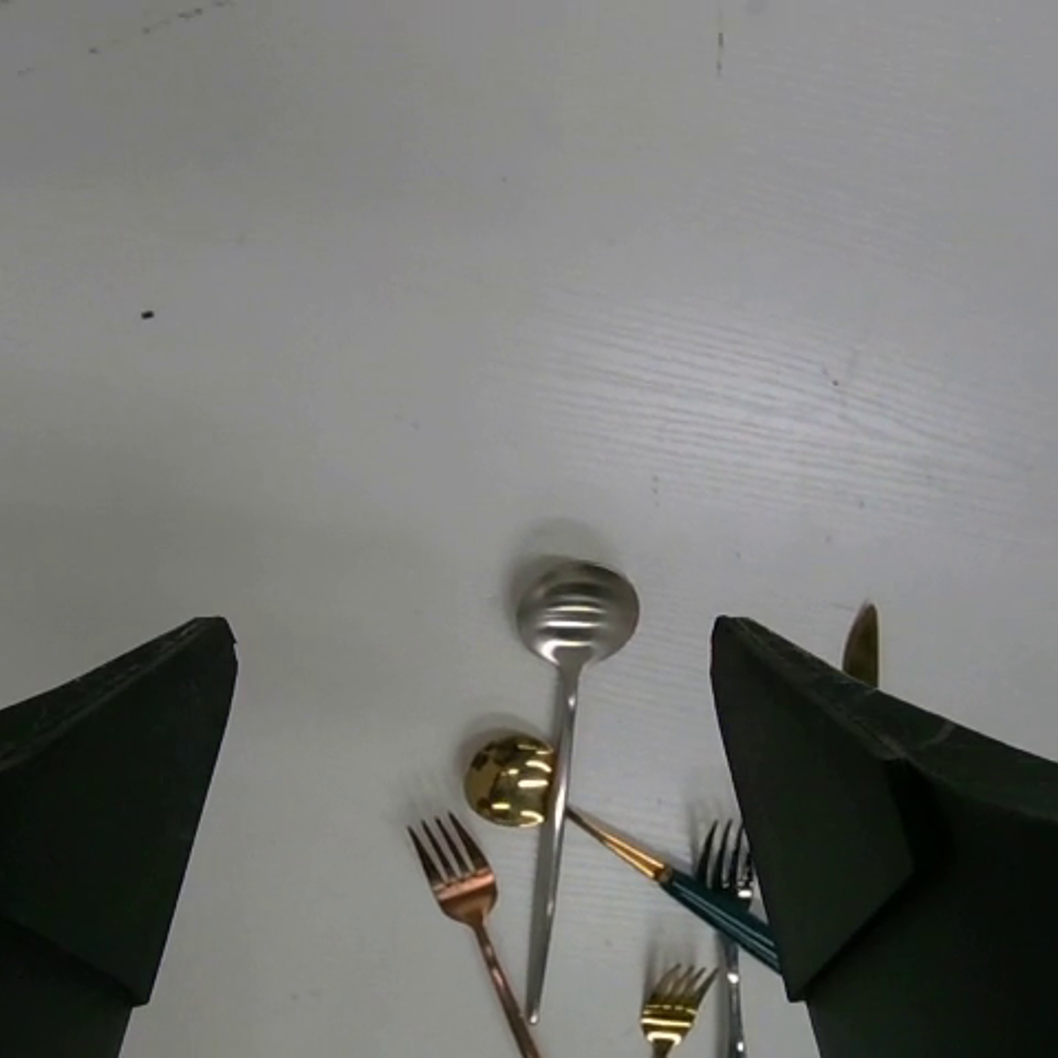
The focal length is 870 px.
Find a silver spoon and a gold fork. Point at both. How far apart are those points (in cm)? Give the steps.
Silver spoon: pixel (578, 611), depth ≈ 33.7 cm
Gold fork: pixel (666, 1015), depth ≈ 38.3 cm
Gap across the image ≈ 19.0 cm
Depth gap = 38.3 - 33.7 = 4.6 cm
Distance = √(gap across the image² + depth gap²) = √(19.0² + 4.6²) = 19.5 cm
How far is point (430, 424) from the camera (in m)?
0.345
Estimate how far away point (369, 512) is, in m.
0.348
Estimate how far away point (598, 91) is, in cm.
33.5
